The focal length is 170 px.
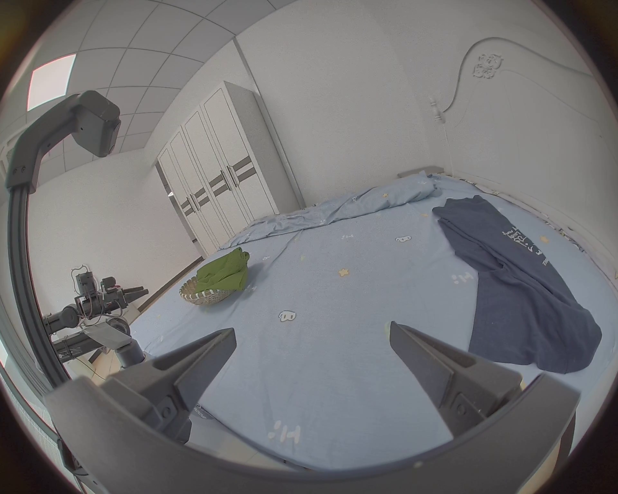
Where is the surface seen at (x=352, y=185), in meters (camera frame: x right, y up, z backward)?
(0.495, 0.694, -1.761)

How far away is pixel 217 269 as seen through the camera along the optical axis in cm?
66.9

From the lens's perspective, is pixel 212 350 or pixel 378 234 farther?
pixel 378 234

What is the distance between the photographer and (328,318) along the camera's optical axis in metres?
0.35

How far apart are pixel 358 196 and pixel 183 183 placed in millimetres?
2264

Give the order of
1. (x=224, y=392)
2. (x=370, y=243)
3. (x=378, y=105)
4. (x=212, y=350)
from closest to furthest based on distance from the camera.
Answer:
(x=212, y=350), (x=224, y=392), (x=370, y=243), (x=378, y=105)

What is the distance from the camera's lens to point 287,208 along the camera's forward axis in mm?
1806

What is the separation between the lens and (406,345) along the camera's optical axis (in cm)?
6.6

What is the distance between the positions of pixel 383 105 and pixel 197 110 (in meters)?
1.95

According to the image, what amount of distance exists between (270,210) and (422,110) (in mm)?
1800

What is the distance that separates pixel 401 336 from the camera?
0.07m

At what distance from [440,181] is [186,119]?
2.54 meters

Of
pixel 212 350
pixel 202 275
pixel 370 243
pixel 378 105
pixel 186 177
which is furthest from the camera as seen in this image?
pixel 186 177

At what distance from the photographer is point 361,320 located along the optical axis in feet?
1.02

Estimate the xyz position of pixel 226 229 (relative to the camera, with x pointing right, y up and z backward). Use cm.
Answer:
(-104.7, 23.6, -201.3)

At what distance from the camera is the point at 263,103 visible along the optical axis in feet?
5.05

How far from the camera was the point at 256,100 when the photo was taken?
1528 mm

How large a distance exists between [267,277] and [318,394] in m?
0.46

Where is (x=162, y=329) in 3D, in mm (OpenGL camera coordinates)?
(-612, -346, -518)

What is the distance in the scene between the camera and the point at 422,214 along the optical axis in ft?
1.97

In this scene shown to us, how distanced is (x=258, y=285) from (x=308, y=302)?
24.0cm

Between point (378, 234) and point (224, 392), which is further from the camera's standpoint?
point (378, 234)

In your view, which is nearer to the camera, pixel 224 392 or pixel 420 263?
pixel 224 392
